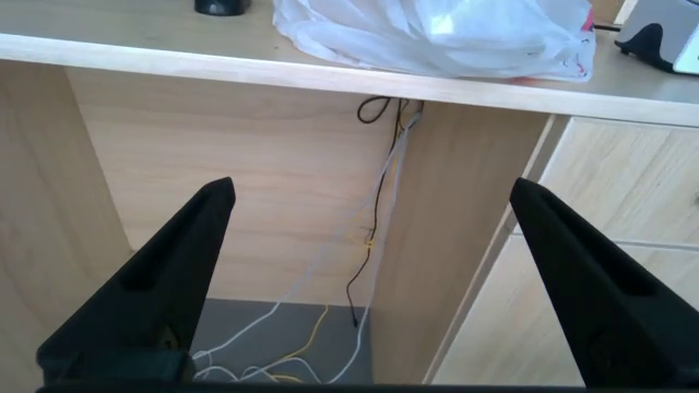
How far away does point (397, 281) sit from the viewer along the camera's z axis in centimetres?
80.2

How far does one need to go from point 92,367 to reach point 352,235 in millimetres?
933

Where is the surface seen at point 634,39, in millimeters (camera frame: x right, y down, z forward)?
(321, -183, 385)

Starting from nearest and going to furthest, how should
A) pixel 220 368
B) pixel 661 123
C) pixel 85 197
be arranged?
1. pixel 661 123
2. pixel 85 197
3. pixel 220 368

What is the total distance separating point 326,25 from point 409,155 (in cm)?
52.1

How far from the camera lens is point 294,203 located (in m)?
0.93

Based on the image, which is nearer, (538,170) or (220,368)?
(538,170)

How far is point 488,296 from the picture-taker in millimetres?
439

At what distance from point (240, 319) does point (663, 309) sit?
115.4cm

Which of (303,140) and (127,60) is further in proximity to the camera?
(303,140)

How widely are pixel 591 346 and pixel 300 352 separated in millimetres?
1062

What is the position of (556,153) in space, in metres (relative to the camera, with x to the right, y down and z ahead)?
(0.186, -0.045, 0.307)

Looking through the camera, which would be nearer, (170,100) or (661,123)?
(661,123)

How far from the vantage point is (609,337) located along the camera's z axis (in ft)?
0.26

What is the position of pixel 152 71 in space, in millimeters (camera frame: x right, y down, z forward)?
(-141, -99, 262)

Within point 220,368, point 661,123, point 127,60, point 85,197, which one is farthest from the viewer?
point 220,368

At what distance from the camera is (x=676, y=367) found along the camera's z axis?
2.48 inches

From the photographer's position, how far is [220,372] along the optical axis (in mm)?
1010

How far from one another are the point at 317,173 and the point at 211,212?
767mm

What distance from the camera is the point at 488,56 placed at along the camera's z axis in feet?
0.70

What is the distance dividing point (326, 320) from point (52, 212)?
29.48 inches

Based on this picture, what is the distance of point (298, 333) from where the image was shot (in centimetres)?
108.8

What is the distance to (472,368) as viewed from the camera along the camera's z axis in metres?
0.55
